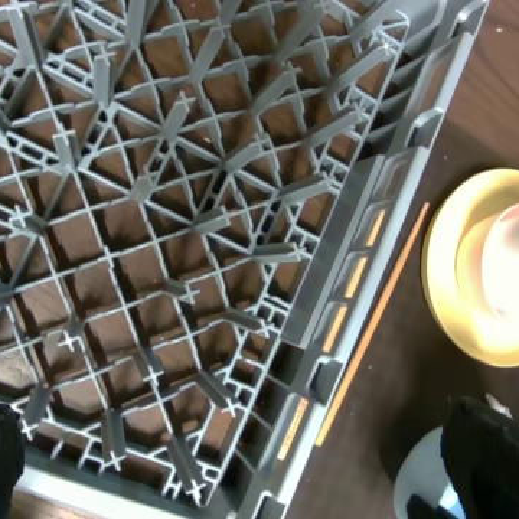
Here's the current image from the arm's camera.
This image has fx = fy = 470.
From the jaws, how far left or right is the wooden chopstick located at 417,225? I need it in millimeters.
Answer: Just about 175 mm right.
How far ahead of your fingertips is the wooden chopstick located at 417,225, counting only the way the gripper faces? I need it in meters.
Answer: Estimated 0.329 m.
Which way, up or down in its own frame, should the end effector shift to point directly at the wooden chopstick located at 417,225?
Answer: Shift down.
